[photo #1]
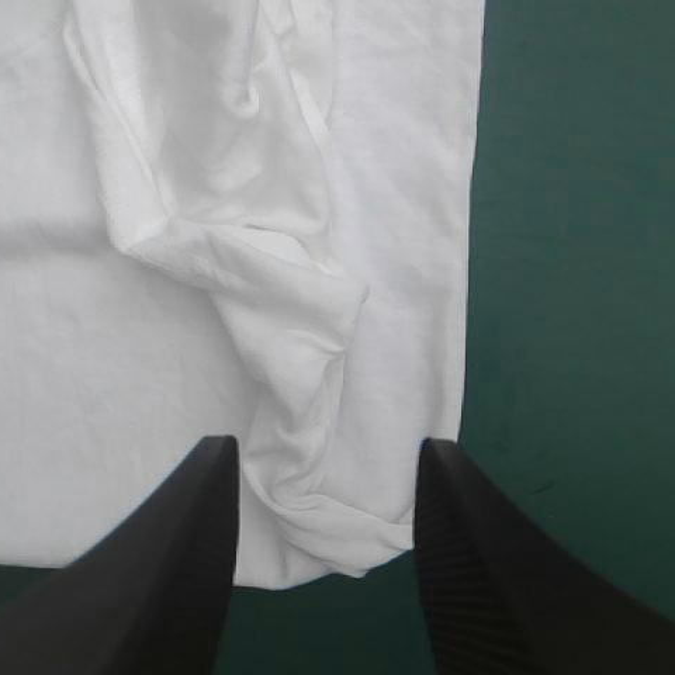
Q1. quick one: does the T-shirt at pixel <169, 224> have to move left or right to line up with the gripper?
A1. right

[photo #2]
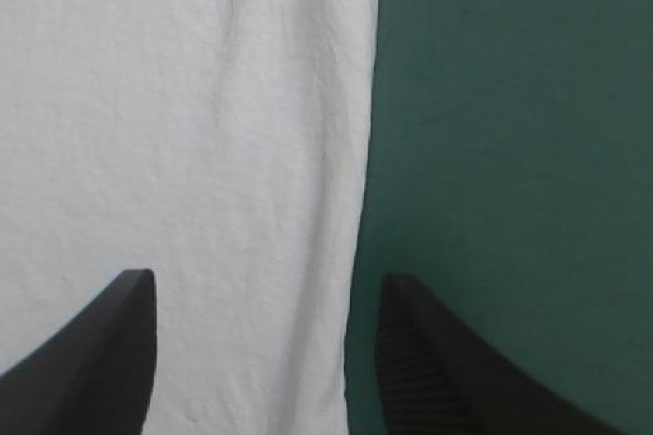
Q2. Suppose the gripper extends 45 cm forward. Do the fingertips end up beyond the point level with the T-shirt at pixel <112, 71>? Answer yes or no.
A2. Yes.

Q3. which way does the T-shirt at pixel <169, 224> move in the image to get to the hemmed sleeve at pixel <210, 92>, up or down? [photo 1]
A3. up

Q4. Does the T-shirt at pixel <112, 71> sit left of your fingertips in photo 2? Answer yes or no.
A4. Yes.

